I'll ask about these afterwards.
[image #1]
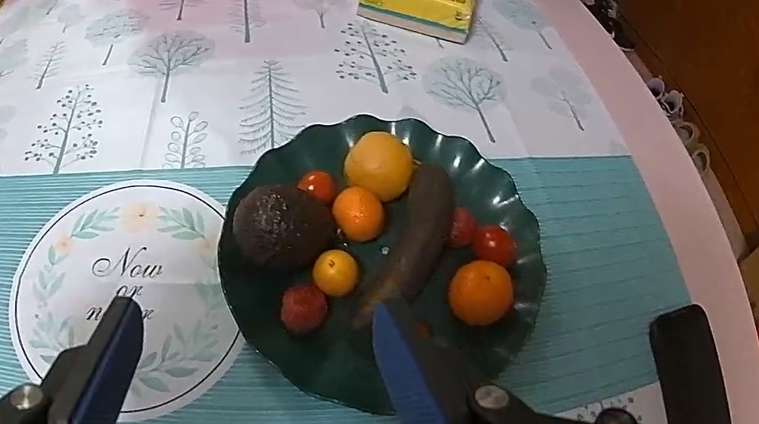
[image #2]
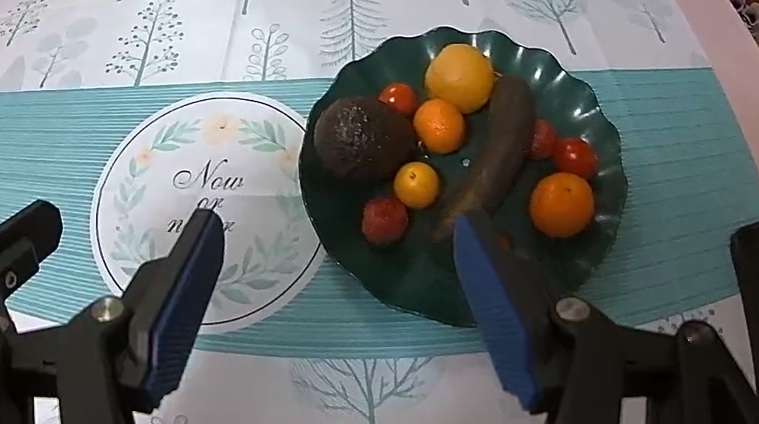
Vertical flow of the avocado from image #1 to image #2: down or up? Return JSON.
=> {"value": "up"}
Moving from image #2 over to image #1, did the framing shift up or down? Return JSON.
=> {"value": "up"}
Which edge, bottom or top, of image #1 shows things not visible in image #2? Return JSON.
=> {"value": "top"}
